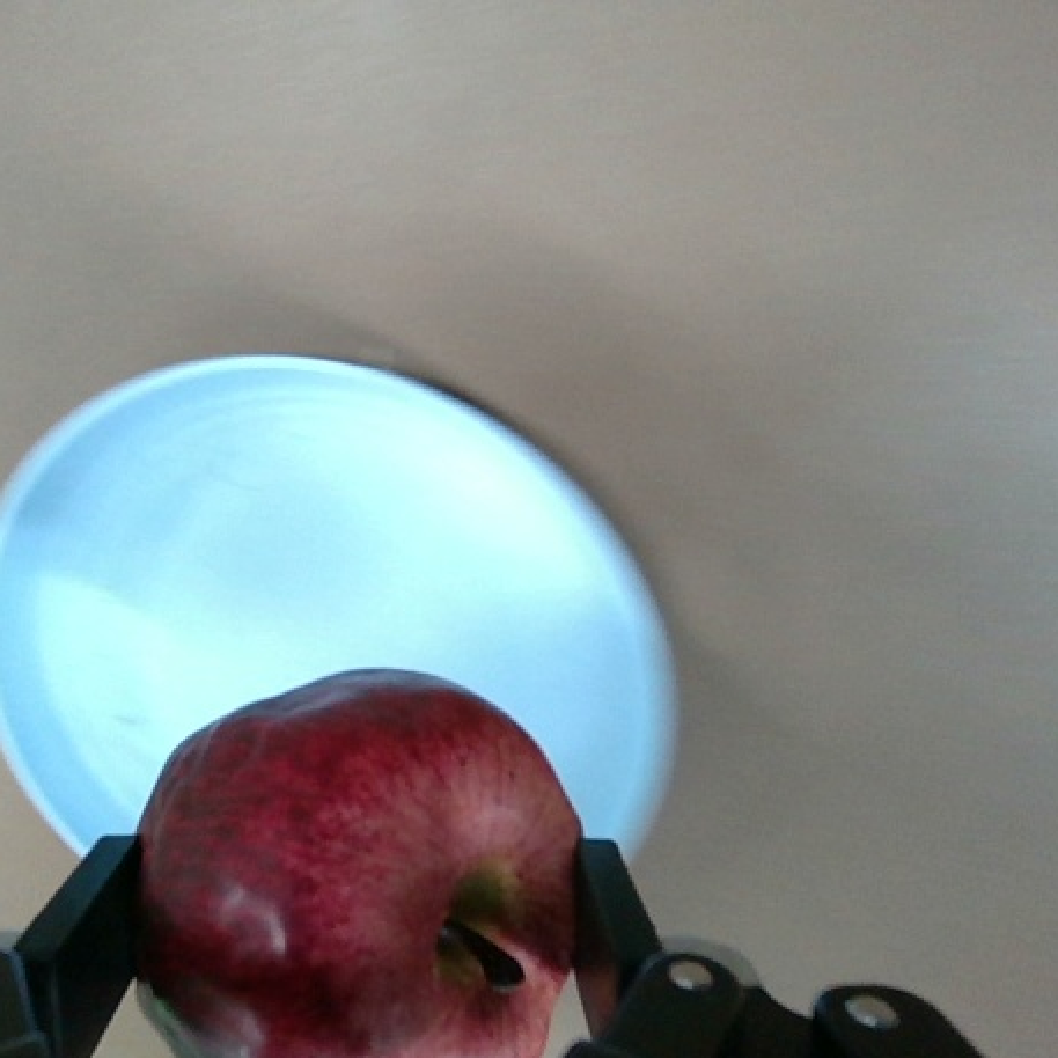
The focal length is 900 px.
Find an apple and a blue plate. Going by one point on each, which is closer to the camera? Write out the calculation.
Apple: at (355, 843), depth ≈ 12.9 cm
Blue plate: at (237, 531), depth ≈ 26.2 cm
Depths: 12.9 < 26.2
Closer to the camera: apple
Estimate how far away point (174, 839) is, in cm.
13.5
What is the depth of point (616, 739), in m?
0.26
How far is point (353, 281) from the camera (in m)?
0.23
